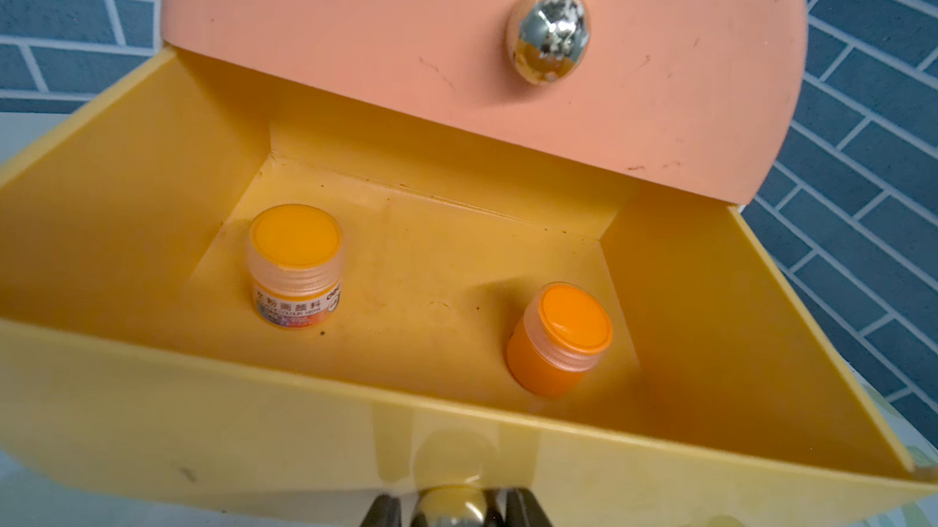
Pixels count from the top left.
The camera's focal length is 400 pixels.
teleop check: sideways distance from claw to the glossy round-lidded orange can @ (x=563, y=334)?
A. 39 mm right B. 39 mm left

A. 39 mm right

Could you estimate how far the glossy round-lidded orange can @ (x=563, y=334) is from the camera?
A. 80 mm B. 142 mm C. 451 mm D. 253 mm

B. 142 mm

